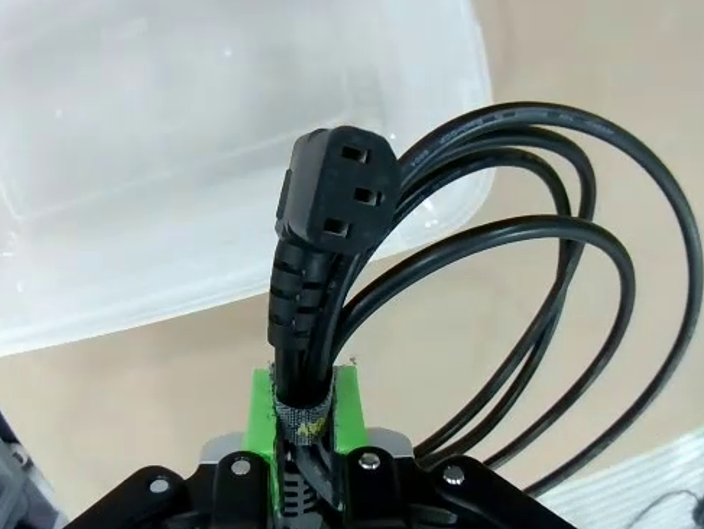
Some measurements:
Prompt: How far apart are the spot at (247, 96) and the spot at (328, 230) in real space, point to point? A rough figure will do.
Response: 22 cm

Prompt: Estimate how far the spot at (311, 252) lies from the spot at (9, 331) in the physical scene. A rough figure will do.
Response: 22 cm

Prompt: how far is the spot at (635, 227) from the spot at (473, 195) in real life
A rough figure will do.
Response: 23 cm

Prompt: What distance is the spot at (247, 96) from the camera at? A rough figure will do.
Response: 30 cm

Prompt: How far does the camera sit from the spot at (473, 195)? A rough figure will do.
Response: 22 cm

Prompt: am i right that the spot at (233, 12) is further from camera than the spot at (635, 227)
Response: no

Prompt: Is the spot at (9, 331) nearer to the camera than the spot at (328, 230), or the other way round?
Response: the spot at (328, 230)

Prompt: How far from the camera would you say the spot at (311, 252) is? A rough figure will do.
Response: 11 cm

